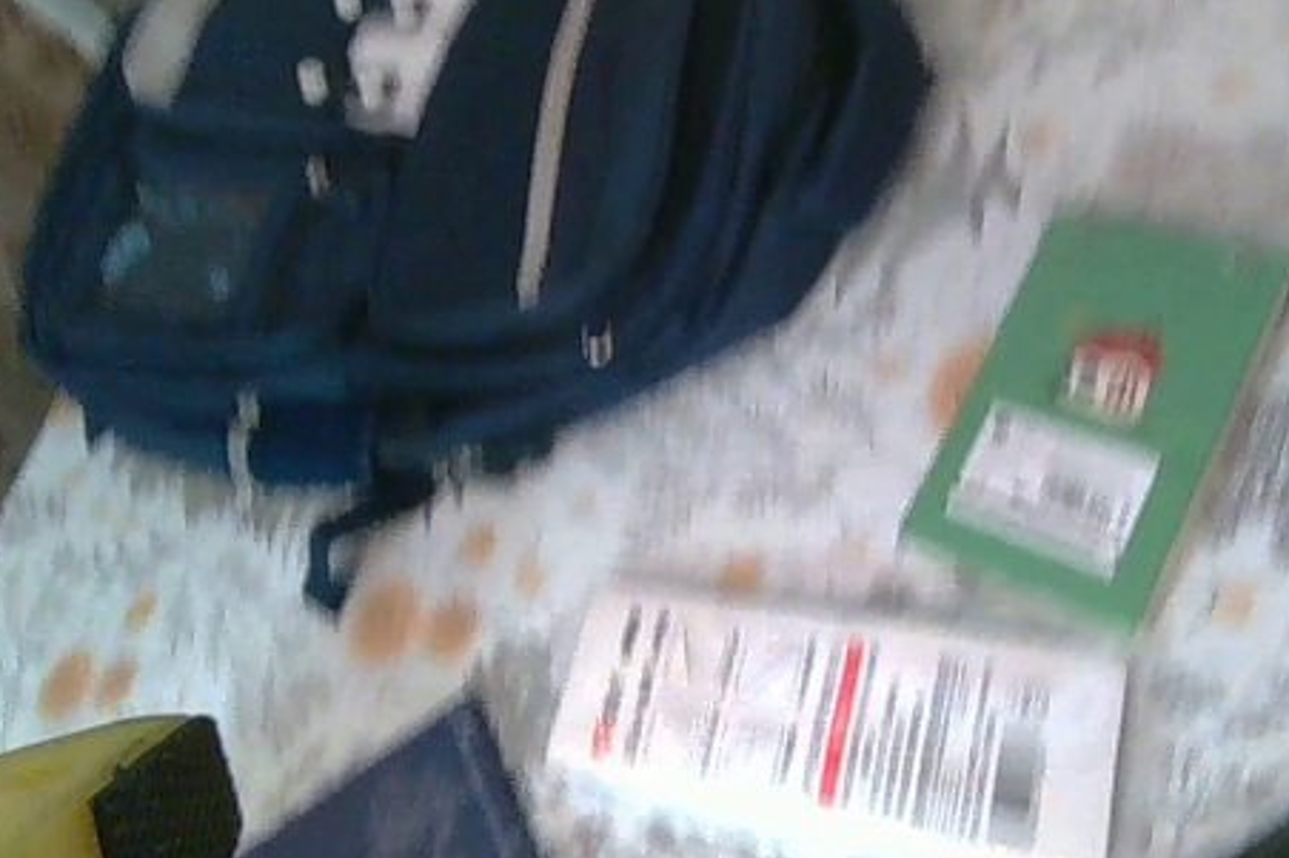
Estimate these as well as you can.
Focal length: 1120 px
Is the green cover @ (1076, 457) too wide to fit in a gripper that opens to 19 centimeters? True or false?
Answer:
False
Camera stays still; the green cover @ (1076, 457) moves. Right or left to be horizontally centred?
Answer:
left
